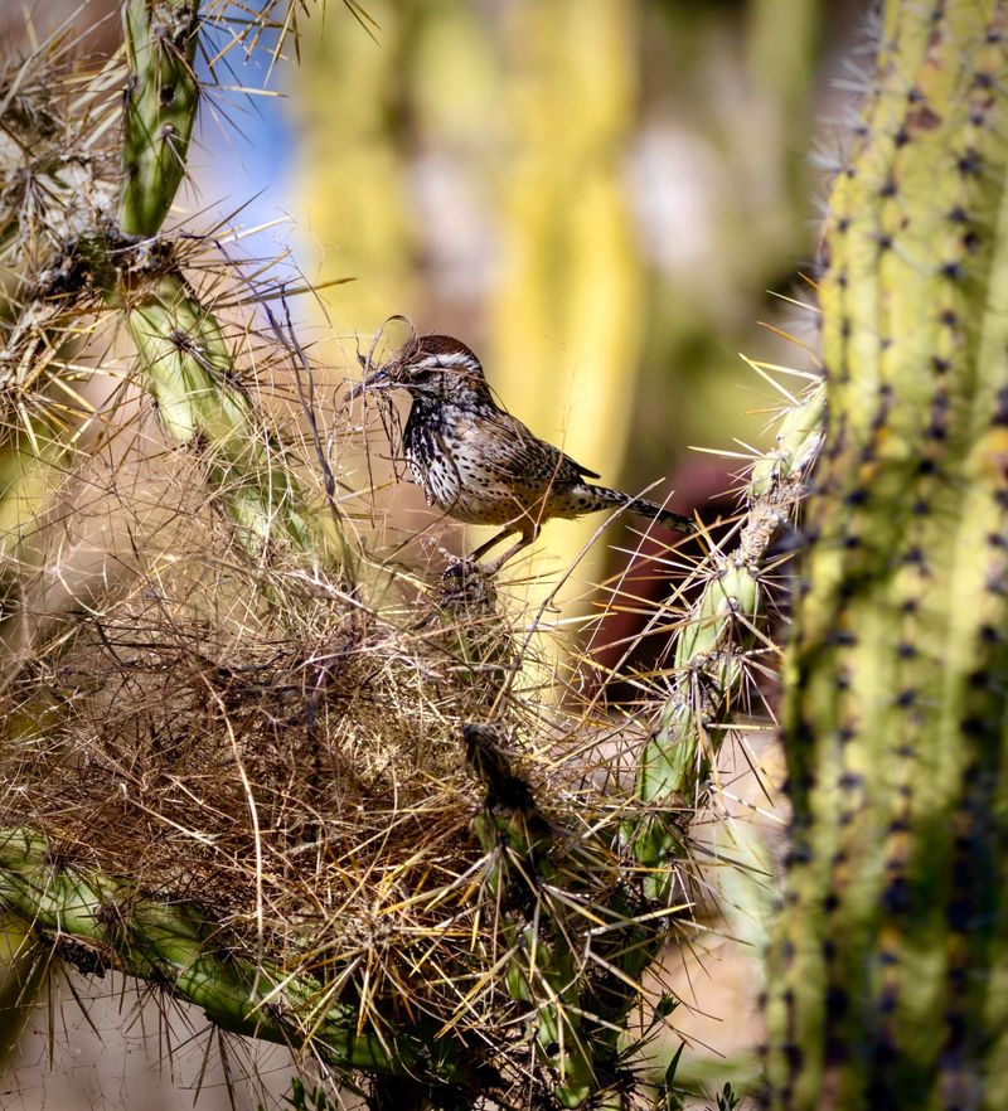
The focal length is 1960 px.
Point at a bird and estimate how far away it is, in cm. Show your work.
Position in the image: (488, 451)
Edges: (379, 368), (692, 532)
Span in the image = √((692 - 379)² + (532 - 368)²) = 353 px
Real span ≈ 18.0 cm
Depth = focal length × real span / span in the image = 1960 × 18.0 / 353 = 99.9 cm
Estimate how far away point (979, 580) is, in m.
0.60
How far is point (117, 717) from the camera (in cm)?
77.5
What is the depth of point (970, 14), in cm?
61.8
